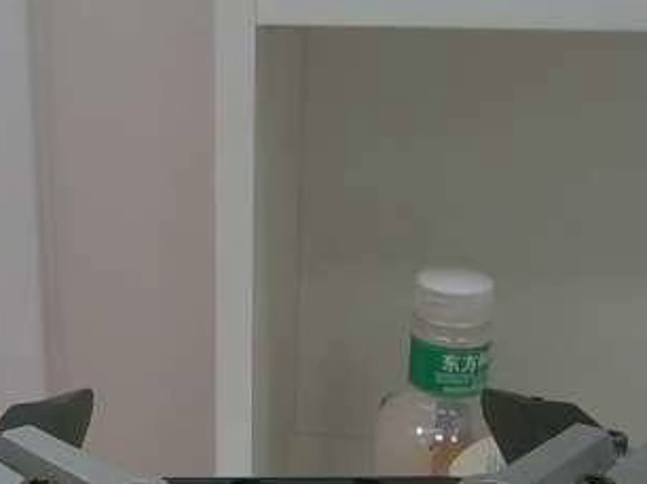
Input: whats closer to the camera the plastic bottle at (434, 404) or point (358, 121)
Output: plastic bottle at (434, 404)
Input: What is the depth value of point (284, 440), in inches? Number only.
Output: 23.4
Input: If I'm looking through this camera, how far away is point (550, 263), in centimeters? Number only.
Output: 62.4
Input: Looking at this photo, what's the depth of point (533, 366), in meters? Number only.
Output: 0.647
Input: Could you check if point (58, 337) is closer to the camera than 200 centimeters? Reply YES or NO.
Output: YES
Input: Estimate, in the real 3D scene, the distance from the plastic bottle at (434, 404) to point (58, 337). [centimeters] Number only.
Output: 37.7
